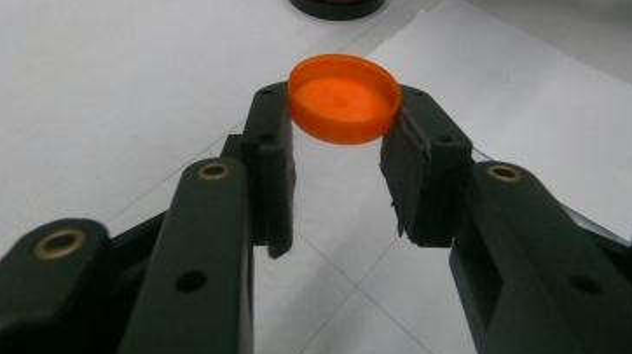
| the orange cap near (344,100) camera range | 108 mm |
| the orange cap near (344,100) aperture needed | 31 mm |
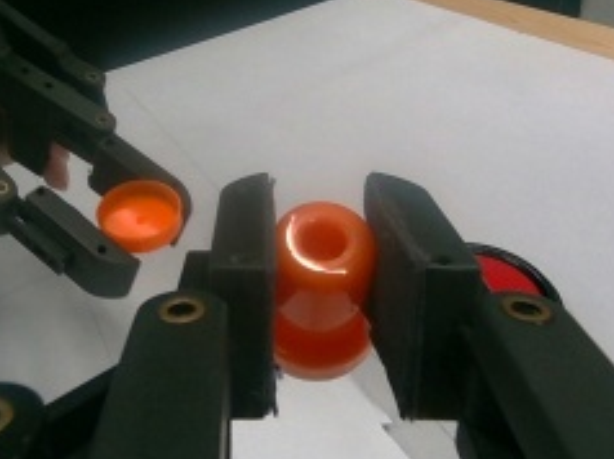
| the cap near (140,215) camera range | 179 mm |
| the cap near (140,215) aperture needed | 26 mm |
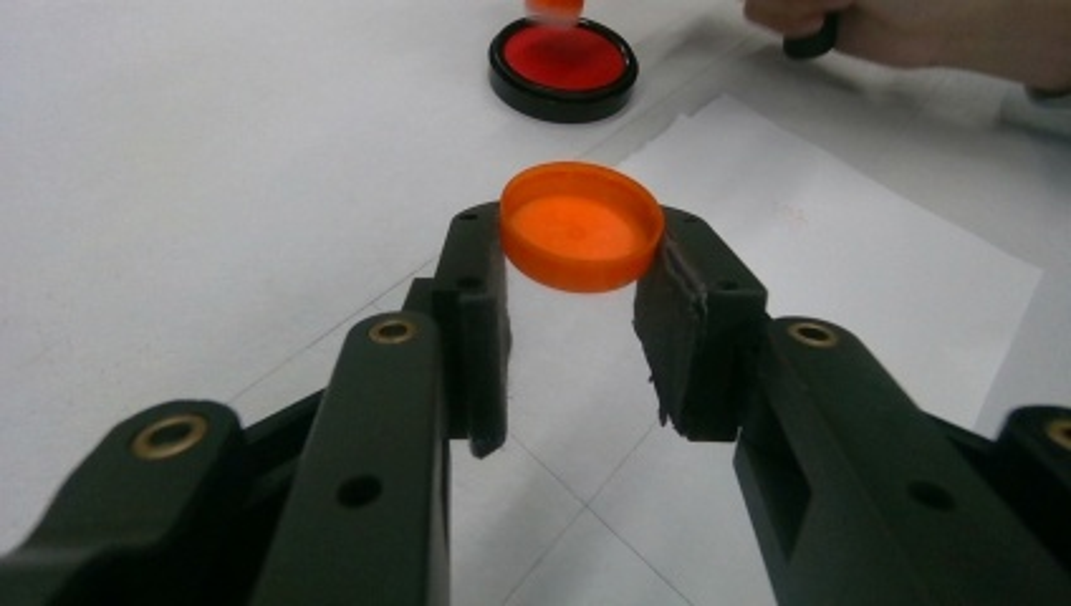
| the flat orange cap near (582,228) camera range | 111 mm |
| the flat orange cap near (582,228) aperture needed | 32 mm |
